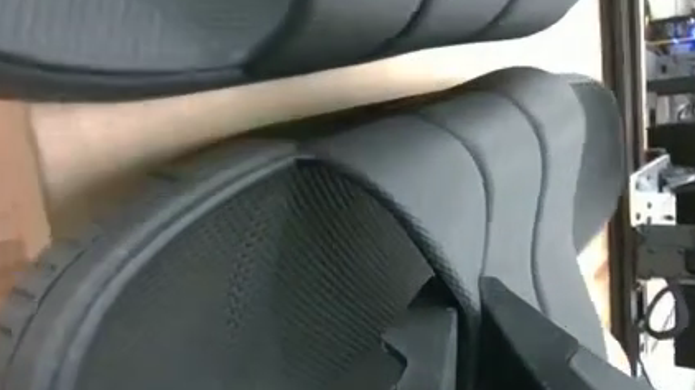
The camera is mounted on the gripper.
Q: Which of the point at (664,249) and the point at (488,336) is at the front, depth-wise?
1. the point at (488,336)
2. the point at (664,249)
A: 1
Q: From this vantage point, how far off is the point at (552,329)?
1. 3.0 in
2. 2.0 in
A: 1
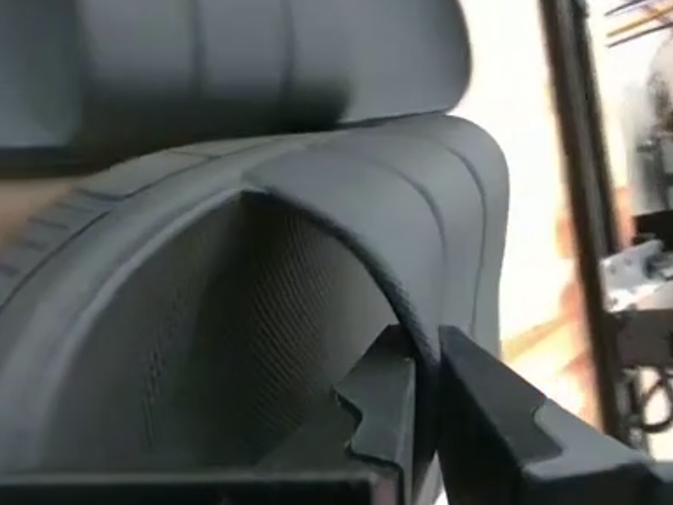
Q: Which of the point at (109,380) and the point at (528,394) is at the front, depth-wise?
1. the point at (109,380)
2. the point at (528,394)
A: 2
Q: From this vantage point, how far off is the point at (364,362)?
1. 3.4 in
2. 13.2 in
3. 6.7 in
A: 1
